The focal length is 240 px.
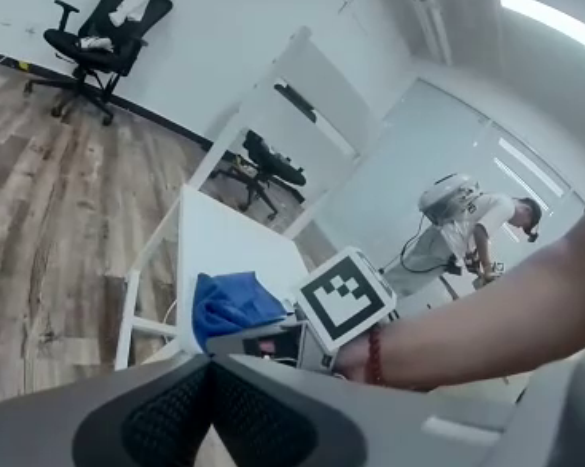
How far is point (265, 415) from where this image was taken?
0.239ft

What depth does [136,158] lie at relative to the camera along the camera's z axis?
1233 mm

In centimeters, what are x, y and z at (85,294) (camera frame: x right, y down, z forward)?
(-58.8, 18.5, 51.6)

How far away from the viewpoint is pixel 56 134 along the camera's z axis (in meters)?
0.811

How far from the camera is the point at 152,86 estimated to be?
1.677 metres

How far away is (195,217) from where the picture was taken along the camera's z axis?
45.1cm

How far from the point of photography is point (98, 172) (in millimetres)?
887

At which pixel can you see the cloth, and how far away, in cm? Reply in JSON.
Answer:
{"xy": [233, 306], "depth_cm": 30.3}

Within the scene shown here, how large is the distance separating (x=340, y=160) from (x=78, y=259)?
0.848m

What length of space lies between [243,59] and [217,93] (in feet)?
1.318

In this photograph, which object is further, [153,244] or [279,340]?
[153,244]

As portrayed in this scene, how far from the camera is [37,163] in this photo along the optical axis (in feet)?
2.034

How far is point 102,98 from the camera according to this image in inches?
46.60

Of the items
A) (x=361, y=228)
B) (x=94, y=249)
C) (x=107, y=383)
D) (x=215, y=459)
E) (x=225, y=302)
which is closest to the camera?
(x=107, y=383)

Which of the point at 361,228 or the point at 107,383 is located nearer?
the point at 107,383

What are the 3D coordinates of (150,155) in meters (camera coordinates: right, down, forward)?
(-0.929, -0.551, 1.396)

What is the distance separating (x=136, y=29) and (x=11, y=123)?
3.586 feet

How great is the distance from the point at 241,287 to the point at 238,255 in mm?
137
